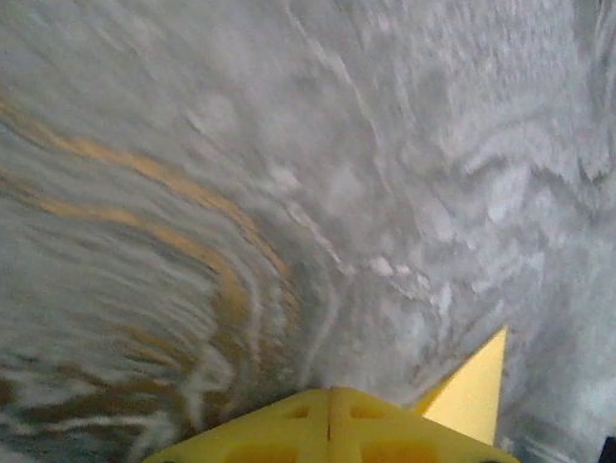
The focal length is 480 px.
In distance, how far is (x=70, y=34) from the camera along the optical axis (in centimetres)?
5.0

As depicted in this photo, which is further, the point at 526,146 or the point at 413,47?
the point at 526,146

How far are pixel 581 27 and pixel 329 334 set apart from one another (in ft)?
0.401

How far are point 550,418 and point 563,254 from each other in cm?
9.6

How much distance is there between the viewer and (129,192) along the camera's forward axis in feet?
0.190

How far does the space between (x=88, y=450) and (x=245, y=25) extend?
0.195 ft

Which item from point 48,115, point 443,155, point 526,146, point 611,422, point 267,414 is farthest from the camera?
point 611,422

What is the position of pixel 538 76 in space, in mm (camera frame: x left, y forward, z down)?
(-63, 127, -42)

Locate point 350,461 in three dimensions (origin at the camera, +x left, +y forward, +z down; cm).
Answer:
(-0.6, 6.4, 3.1)

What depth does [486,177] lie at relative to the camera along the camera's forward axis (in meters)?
0.120

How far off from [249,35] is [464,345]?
107mm

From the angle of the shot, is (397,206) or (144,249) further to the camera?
(397,206)

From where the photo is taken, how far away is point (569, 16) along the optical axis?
13.2 cm

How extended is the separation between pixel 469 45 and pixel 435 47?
1.3cm

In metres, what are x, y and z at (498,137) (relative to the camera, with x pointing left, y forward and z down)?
(-0.048, 0.119, -0.024)

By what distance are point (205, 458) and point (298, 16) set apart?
0.064 m

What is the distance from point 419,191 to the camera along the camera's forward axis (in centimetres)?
10.1

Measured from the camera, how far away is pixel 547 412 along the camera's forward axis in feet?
0.721

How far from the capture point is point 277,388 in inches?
3.31

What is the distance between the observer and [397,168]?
9.3 centimetres

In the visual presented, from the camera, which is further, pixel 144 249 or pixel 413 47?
pixel 413 47

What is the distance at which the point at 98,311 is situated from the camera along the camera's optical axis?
0.192 feet

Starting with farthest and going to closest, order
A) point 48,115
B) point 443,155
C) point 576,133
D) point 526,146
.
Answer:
point 576,133, point 526,146, point 443,155, point 48,115
